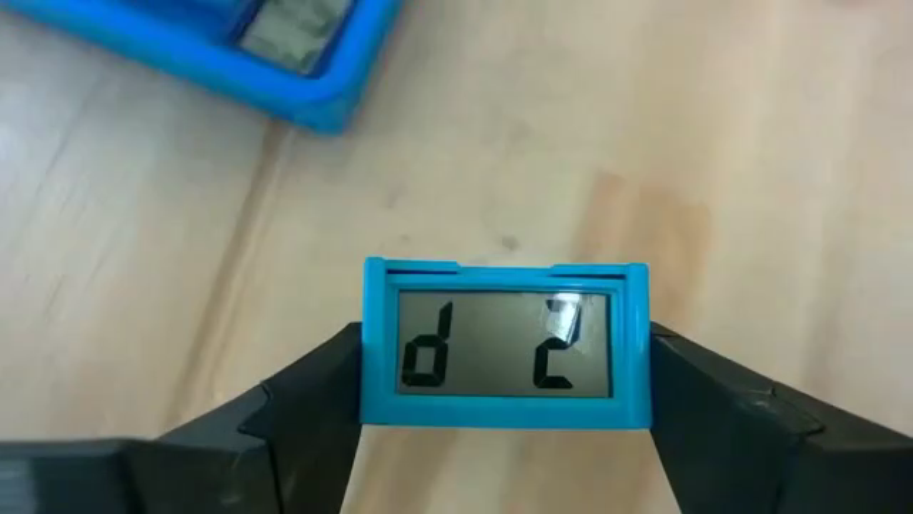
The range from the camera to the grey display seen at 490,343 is 3.7 in.
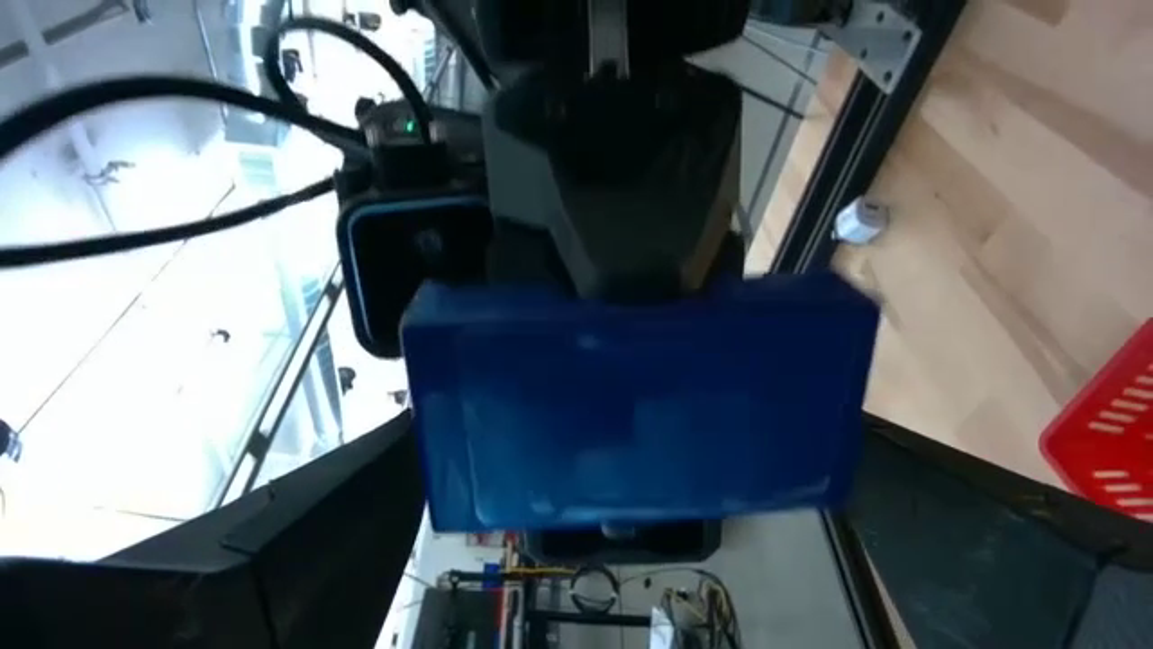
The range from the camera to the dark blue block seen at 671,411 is 3.1 in.
